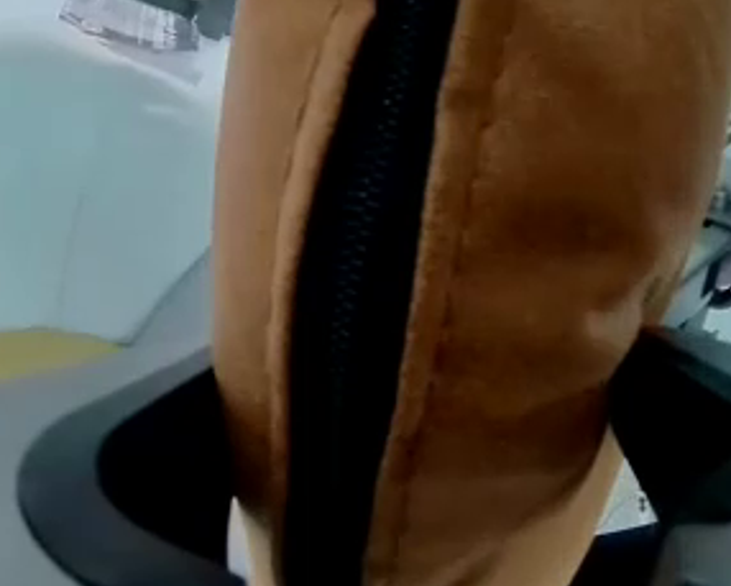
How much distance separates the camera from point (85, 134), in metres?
From where the picture was taken, point (85, 134) is about 0.409 metres away.

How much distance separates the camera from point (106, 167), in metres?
From where the picture was taken, point (106, 167) is about 0.439 metres away.

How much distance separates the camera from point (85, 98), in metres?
From where the picture was taken, point (85, 98) is about 0.391 metres away.

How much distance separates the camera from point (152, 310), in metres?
From where the picture was taken, point (152, 310) is about 0.564 metres away.

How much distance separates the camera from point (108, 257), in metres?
From where the picture was taken, point (108, 257) is about 0.490 metres away.

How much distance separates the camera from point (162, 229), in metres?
From where the picture was taken, point (162, 229) is about 0.505 metres away.

